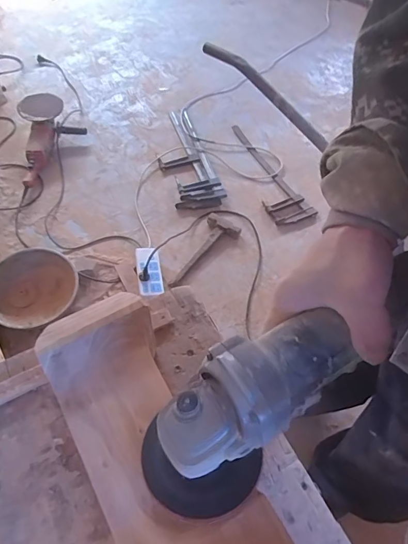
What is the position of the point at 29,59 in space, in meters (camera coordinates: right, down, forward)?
(-0.844, -1.029, 1.947)

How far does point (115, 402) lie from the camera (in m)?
0.361

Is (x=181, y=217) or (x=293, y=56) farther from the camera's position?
(x=293, y=56)

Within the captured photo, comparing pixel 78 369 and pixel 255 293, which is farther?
pixel 255 293

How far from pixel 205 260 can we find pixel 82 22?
1670 mm

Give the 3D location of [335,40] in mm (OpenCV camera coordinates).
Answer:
(673, -1189, 2059)

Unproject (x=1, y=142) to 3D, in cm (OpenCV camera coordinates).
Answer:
(-84.1, -53.7, 166.9)

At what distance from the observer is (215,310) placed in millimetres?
1305

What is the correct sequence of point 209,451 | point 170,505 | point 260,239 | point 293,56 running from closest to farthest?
1. point 209,451
2. point 170,505
3. point 260,239
4. point 293,56

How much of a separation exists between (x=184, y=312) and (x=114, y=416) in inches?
7.41

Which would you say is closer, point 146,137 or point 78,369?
point 78,369

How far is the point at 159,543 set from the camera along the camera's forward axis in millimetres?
292

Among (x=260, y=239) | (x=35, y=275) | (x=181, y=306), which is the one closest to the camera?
(x=181, y=306)

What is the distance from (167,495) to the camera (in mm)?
302

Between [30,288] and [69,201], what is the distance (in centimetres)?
40.1

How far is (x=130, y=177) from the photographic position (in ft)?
5.242

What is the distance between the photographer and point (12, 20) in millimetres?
2062

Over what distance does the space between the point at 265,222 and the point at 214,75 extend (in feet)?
3.068

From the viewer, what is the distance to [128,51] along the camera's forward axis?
207.8 centimetres

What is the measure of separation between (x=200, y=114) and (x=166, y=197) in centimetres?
55.5

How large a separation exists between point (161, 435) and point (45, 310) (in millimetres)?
1120

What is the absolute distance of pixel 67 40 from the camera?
2078mm

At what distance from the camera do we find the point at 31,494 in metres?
0.397
